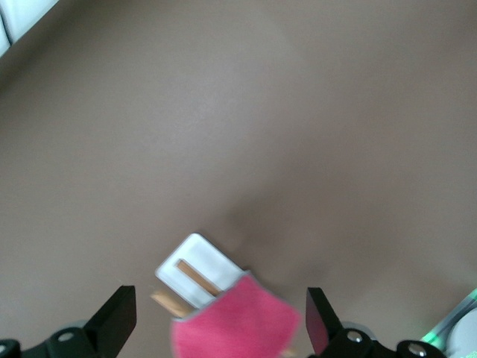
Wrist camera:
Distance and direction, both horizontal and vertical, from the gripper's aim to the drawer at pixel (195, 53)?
No drawer in view, so I can't say.
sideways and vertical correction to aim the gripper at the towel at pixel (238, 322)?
6 mm to the right and 172 mm down
